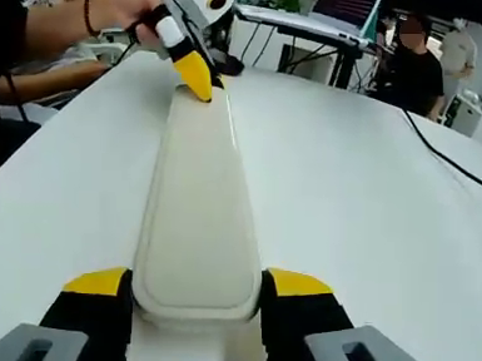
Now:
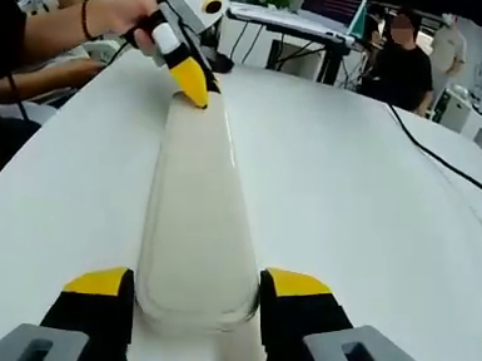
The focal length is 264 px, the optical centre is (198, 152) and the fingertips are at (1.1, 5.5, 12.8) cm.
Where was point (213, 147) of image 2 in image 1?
[216, 142]
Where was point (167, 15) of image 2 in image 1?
[171, 9]
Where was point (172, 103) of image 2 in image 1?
[174, 95]
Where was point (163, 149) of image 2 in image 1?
[163, 144]
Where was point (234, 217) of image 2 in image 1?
[236, 216]
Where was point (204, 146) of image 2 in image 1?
[207, 140]
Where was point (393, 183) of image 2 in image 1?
[408, 189]
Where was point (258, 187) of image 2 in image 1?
[267, 193]
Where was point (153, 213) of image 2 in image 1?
[151, 211]
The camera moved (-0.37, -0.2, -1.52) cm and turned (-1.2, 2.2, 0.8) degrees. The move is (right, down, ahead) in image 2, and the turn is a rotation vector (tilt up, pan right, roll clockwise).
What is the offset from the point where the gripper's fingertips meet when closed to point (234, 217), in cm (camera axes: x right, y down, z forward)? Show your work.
Match in image 1: (236, 216)
Lens distortion: small
Without the rotation = (236, 216) rotated by (1.2, -2.2, -0.8) degrees = (226, 209)
Disparity in x = 226 - 234 = -8 px, too small to triangulate
Depth by eye ~ 13.7 cm
Right of the camera = (x - centre x) * depth / focal length = (234 - 198) * 13.7 / 264 = 1.9 cm
Down from the camera = (y - centre y) * depth / focal length = (217 - 152) * 13.7 / 264 = 3.4 cm
Offset = (right, down, depth) - fingertips = (1.9, 3.4, 13.7) - (1.1, 5.5, 12.8) = (0.8, -2.1, 0.9) cm
Would closing now pinch that exact spot? no
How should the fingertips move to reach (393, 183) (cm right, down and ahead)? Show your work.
Match in image 1: (408, 189)
Lens distortion: too large to triangulate
Depth by eye ~ 25.4 cm
Right of the camera ~ 23.7 cm
Down from the camera ~ 3.7 cm
Offset = (right, down, depth) - fingertips = (23.7, 3.7, 25.4) - (1.1, 5.5, 12.8) = (22.6, -1.8, 12.6) cm
Would closing now pinch that exact spot? no
